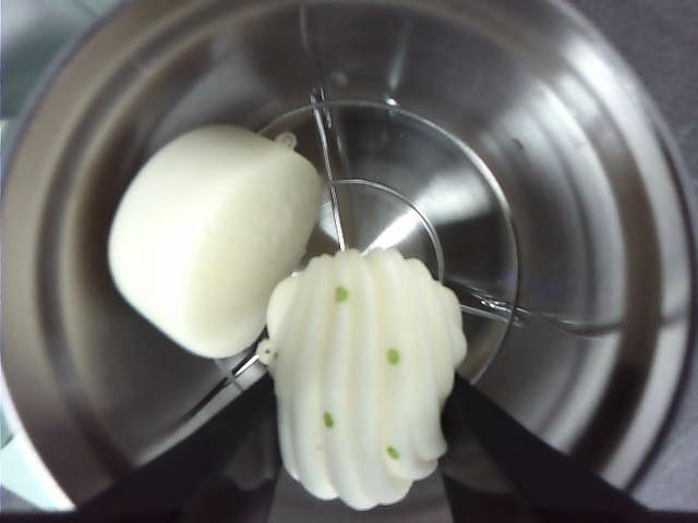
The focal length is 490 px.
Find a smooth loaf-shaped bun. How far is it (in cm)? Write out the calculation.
Location: (212, 234)
Edge pixels: (157, 327), (262, 137)
Apparent span = √((262 - 157)² + (327 - 137)²) = 217 px
Actual span ≈ 5.2 cm
Depth = focal length × actual span / apparent span = 490 × 5.2 / 217 = 11.7 cm
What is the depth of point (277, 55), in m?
0.126
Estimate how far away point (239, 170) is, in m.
0.113
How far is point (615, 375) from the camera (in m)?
0.119
